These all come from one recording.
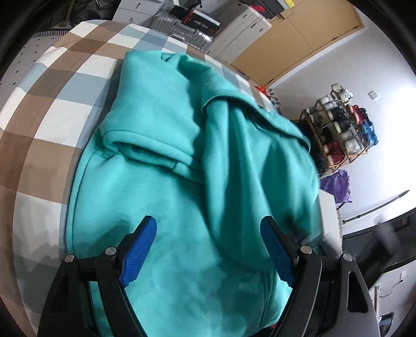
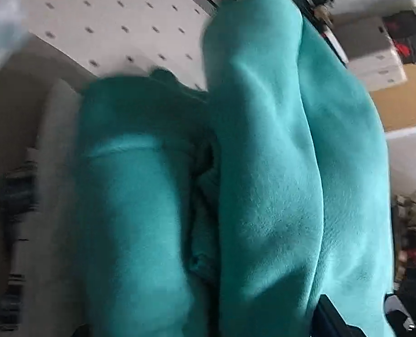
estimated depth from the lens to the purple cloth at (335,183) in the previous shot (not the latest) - 92.8 centimetres
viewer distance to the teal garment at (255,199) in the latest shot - 9.6 centimetres
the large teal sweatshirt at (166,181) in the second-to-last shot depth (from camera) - 16.8 centimetres
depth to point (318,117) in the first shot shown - 111.0 centimetres
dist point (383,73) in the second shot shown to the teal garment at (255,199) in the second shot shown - 167.7 centimetres
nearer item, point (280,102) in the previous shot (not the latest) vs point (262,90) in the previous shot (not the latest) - point (262,90) in the previous shot (not the latest)
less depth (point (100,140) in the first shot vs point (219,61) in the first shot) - point (100,140) in the first shot
